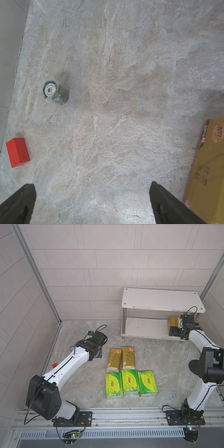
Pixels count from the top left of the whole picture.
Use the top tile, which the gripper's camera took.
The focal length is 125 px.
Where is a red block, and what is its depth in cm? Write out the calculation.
Position in the image: (17, 152)
Edges: (14, 138), (21, 165)
Span in the image = sqrt((21 - 14)^2 + (165 - 138)^2) = 28 px
Physical span: about 6.0 cm
Depth = focal length * physical span / span in the image = 125 * 6.0 / 28 = 26.8 cm
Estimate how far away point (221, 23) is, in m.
0.21
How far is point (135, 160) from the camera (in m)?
0.23
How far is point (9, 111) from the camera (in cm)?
34.0
